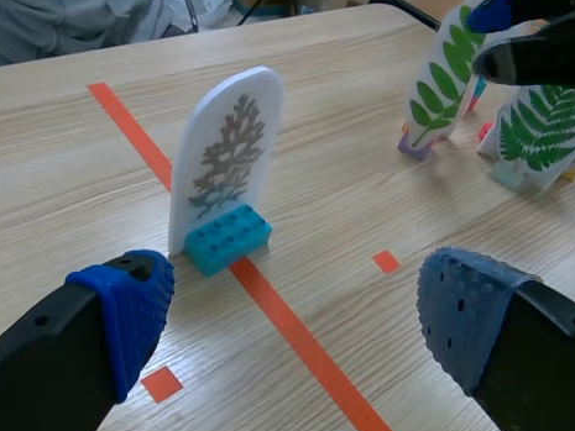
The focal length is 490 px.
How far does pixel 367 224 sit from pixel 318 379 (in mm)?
170

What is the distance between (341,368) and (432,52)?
12.53 inches

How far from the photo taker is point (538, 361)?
0.300 ft

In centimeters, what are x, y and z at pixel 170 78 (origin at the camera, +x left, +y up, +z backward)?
(13.2, 15.4, -55.0)

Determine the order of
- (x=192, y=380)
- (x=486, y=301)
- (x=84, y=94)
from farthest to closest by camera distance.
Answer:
1. (x=84, y=94)
2. (x=192, y=380)
3. (x=486, y=301)

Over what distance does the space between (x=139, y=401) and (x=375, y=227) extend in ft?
0.855

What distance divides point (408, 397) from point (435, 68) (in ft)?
1.031

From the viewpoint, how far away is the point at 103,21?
701 mm

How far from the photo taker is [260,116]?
13.12 inches

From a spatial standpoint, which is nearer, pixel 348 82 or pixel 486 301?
pixel 486 301

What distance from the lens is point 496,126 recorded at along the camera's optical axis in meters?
0.540

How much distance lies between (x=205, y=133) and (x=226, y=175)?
5.7 centimetres

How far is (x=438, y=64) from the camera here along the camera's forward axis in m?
0.488

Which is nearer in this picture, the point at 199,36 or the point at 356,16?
the point at 199,36

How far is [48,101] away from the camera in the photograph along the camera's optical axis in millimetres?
476

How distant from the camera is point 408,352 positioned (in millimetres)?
368

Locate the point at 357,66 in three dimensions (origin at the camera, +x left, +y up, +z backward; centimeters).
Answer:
(-9.2, 19.7, -66.6)

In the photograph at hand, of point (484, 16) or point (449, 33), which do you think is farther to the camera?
point (449, 33)

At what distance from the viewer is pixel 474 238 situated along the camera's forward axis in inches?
18.73

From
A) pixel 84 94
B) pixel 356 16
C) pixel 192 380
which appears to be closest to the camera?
pixel 192 380

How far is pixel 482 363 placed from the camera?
0.106 metres

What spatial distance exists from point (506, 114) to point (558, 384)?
0.492 m

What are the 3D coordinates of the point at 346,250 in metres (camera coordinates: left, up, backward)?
(-0.051, -0.031, -0.427)
